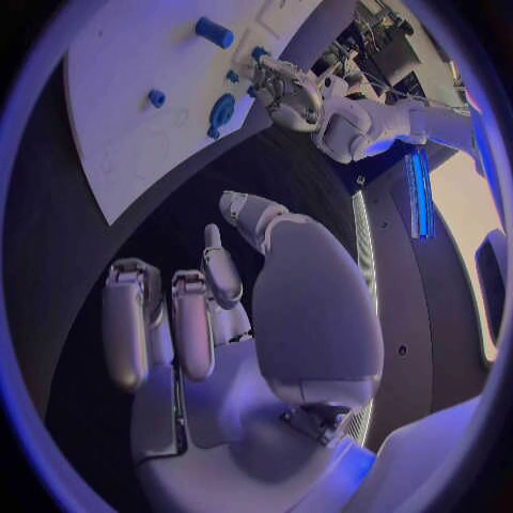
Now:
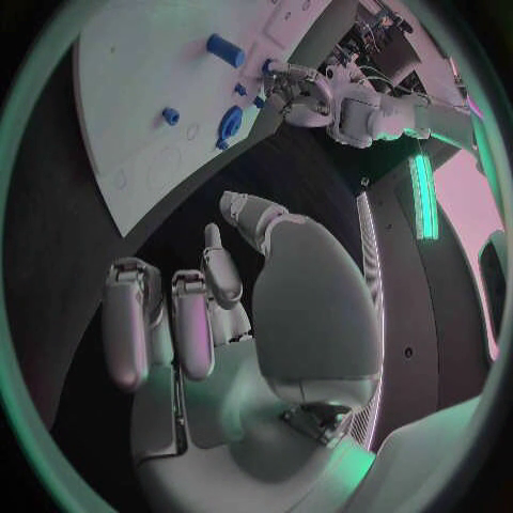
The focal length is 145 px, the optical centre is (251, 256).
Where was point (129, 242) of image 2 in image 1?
[116, 231]
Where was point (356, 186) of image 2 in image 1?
[352, 185]
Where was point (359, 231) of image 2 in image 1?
[354, 229]
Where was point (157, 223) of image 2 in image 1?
[146, 213]
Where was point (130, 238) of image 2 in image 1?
[117, 227]
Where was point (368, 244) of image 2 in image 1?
[363, 242]
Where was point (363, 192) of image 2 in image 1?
[359, 191]
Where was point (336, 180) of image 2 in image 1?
[332, 177]
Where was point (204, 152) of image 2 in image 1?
[195, 140]
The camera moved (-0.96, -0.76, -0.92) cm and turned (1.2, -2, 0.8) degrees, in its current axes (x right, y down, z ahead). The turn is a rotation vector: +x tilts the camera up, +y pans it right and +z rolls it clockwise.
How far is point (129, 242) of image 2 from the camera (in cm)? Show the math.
Same point in image 1: (116, 231)
Lens distortion: too large to triangulate
Depth by eye ≈ 19.9 cm
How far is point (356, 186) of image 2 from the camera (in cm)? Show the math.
Same point in image 1: (352, 185)
Lens distortion: too large to triangulate
Depth by eye ≈ 224.5 cm
